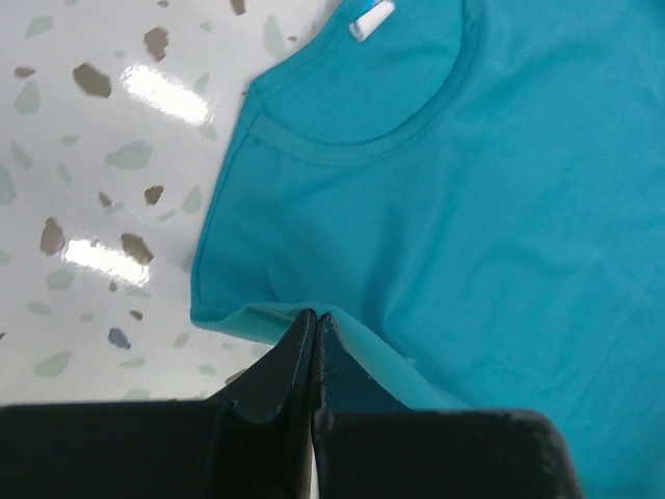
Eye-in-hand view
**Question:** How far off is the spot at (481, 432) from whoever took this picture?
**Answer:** Its depth is about 3.2 centimeters.

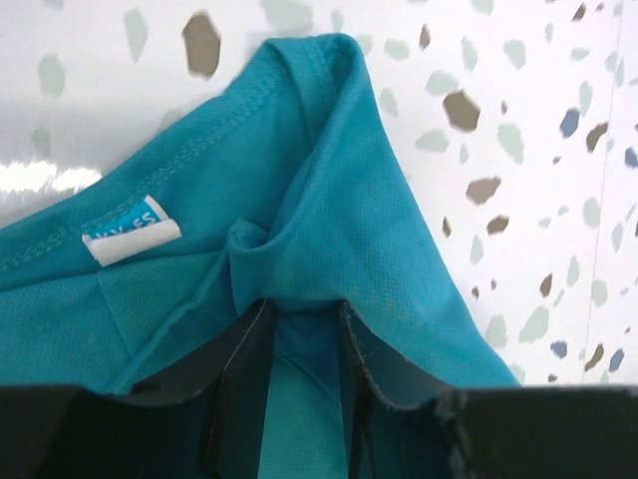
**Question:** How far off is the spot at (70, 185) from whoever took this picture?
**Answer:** Its depth is about 12.3 centimeters.

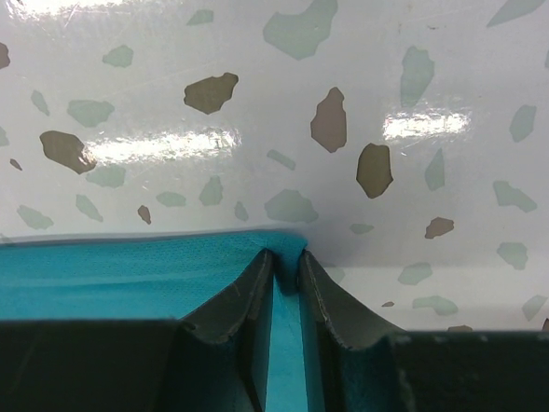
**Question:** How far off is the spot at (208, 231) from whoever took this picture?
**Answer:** Its depth is about 15.0 centimeters.

